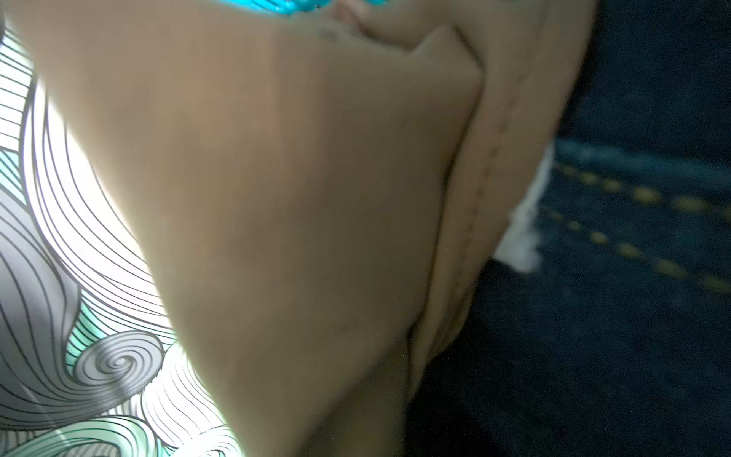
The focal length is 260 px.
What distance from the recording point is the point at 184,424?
45.7 cm

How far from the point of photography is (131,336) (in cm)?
35.2

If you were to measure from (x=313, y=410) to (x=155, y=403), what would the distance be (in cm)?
51.8

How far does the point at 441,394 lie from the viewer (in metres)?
0.058

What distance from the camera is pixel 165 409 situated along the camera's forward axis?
42.4 cm

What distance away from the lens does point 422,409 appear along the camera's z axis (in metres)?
0.071

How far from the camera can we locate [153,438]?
1.422ft

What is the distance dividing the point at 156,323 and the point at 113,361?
67 millimetres

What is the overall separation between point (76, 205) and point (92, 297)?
0.110m

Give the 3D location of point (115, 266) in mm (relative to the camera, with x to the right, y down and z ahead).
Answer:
(-310, 45, 311)

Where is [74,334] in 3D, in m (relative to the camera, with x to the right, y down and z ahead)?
(-0.362, 0.123, 0.314)

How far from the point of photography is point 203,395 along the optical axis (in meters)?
0.454

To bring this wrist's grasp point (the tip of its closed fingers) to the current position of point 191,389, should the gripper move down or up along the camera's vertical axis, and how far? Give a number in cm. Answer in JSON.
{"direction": "down", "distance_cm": 20.7}

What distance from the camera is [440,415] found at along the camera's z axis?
0.186 ft

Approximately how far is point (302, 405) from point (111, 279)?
40.3cm

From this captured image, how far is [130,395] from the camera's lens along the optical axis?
0.381 metres

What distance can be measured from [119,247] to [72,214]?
0.052 m

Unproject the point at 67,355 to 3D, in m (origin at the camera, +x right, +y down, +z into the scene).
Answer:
(-0.375, 0.149, 0.317)

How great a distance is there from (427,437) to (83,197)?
1.278ft

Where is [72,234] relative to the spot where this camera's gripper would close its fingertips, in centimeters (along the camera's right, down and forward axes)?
(-32.3, -4.3, 18.3)

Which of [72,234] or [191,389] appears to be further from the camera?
[191,389]
